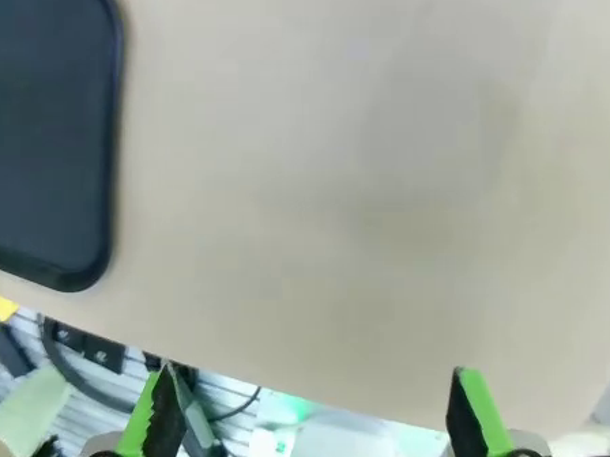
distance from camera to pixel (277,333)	38.3 centimetres
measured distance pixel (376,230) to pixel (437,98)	9.8 centimetres
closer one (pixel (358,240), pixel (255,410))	pixel (358,240)
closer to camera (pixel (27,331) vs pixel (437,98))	pixel (437,98)
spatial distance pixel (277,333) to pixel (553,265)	21.6 centimetres
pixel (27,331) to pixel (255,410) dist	35.5 centimetres
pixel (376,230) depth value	33.6 centimetres
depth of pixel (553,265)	32.0 centimetres
